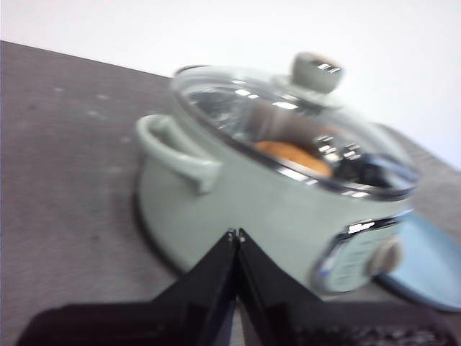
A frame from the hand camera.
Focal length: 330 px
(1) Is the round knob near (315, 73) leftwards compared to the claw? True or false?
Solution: False
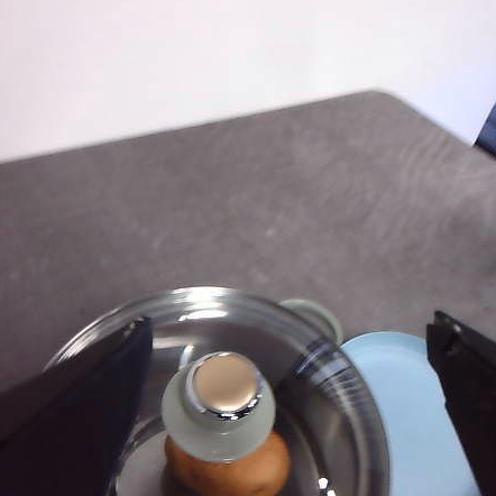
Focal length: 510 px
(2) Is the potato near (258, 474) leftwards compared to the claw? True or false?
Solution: True
